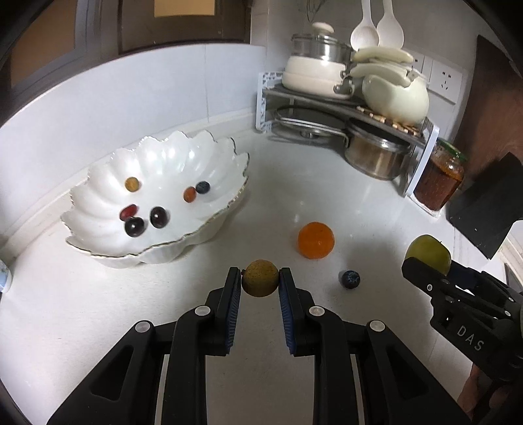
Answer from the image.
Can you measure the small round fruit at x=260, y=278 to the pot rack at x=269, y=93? 0.433 m.
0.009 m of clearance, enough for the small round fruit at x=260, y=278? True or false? False.
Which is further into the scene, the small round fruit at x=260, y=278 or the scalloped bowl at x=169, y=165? The scalloped bowl.
